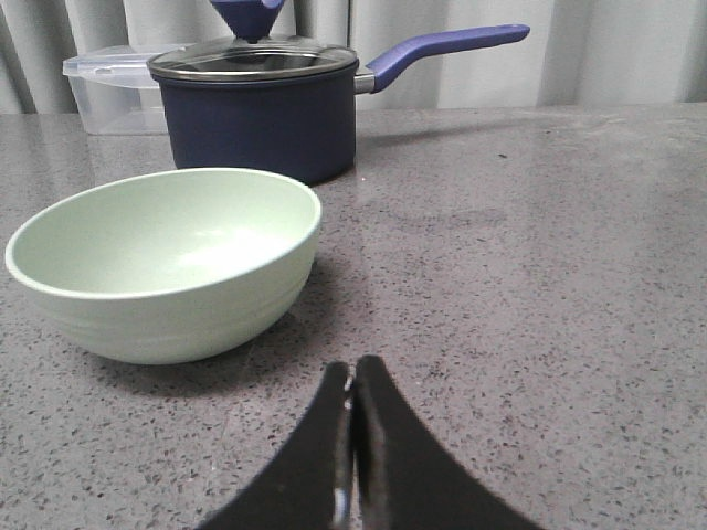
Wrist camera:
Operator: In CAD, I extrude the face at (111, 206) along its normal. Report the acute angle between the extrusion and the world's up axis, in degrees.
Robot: approx. 71°
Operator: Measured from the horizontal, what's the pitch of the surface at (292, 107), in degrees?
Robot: approx. 88°
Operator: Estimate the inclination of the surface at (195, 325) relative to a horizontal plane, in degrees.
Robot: approx. 74°
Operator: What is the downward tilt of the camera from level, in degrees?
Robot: approx. 29°
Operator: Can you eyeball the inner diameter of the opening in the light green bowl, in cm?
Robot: approx. 13.1 cm
